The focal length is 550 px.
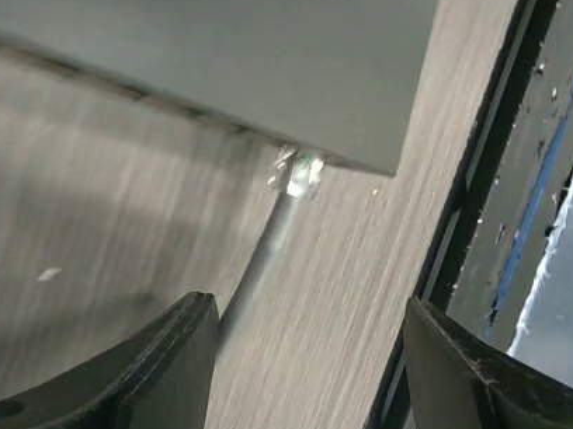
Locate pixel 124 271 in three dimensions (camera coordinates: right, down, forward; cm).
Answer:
(-4.2, 1.5, 14.6)

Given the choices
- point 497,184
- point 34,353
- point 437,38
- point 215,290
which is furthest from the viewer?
point 497,184

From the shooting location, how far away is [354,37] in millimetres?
146

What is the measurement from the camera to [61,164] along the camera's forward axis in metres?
0.13

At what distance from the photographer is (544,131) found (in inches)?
12.58

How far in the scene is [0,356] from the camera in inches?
5.08

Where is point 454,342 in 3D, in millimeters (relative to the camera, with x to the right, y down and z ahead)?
(32, 25, 104)

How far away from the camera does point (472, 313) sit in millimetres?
315

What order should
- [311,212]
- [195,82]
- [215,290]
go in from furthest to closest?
[311,212], [215,290], [195,82]

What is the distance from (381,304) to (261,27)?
15.1 centimetres

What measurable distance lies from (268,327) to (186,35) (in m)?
0.11

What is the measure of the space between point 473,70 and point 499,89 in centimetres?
4.9

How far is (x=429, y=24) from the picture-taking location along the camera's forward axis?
0.17 metres

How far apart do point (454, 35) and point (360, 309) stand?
0.12 m

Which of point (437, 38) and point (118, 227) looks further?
point (437, 38)

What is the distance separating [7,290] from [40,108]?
41 mm

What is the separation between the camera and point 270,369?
0.654ft

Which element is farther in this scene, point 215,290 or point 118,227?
point 215,290

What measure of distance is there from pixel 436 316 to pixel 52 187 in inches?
3.61

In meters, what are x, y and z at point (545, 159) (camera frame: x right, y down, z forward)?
(0.160, -0.034, 0.331)

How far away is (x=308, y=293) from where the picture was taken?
0.666ft

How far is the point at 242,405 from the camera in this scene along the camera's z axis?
0.19 metres

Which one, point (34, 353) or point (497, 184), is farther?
point (497, 184)
